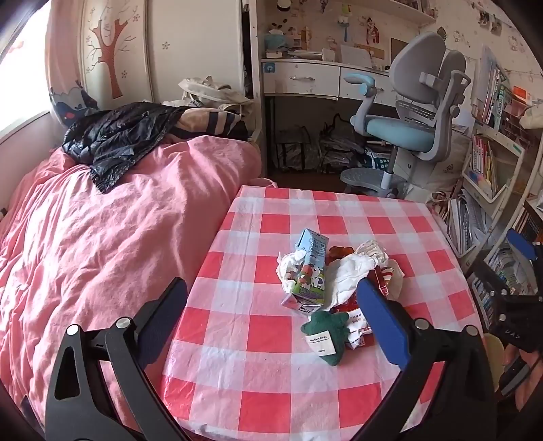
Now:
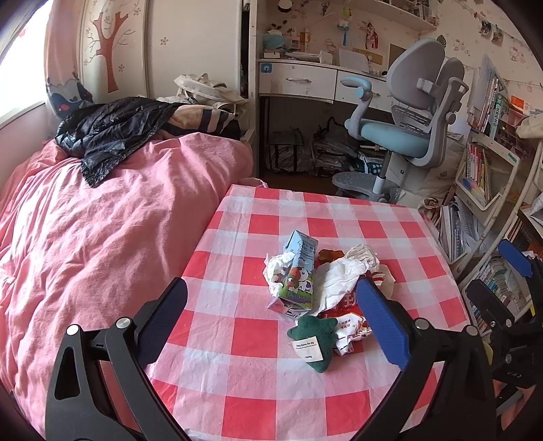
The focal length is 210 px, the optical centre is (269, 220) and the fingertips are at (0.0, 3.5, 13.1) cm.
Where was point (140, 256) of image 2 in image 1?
[155, 259]
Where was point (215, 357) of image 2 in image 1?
[231, 354]
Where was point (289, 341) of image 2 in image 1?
[303, 336]
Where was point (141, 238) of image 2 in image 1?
[156, 242]
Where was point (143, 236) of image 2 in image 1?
[157, 239]
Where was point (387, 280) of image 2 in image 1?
[396, 274]
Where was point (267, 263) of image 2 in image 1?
[280, 261]
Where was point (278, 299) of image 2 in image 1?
[291, 296]
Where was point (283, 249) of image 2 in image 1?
[295, 247]
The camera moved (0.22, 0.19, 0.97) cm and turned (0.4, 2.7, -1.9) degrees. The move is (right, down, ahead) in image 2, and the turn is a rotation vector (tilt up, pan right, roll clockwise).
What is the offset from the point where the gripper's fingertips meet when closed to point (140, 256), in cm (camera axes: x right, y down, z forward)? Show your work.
Same point in image 1: (155, 259)
Lens distortion: too large to triangulate
Estimated depth ≈ 27.5 cm
Right of the camera ≈ -20.0 cm
Down from the camera ≈ 5.6 cm
From the fingertips = (right, down, depth) - fingertips = (-20.0, 5.6, 27.5) - (0.0, 3.5, 13.1) = (-20.0, 2.1, 14.4) cm
Would closing now pinch that exact spot? no
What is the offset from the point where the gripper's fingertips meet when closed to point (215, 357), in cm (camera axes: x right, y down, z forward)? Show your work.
Same point in image 1: (231, 354)
Lens distortion: too large to triangulate
Estimated depth ≈ 20.9 cm
Right of the camera ≈ -6.6 cm
Down from the camera ≈ 16.6 cm
From the fingertips = (right, down, depth) - fingertips = (-6.6, 16.6, 20.9) - (0.0, 3.5, 13.1) = (-6.6, 13.1, 7.8) cm
Would closing now pinch that exact spot? no
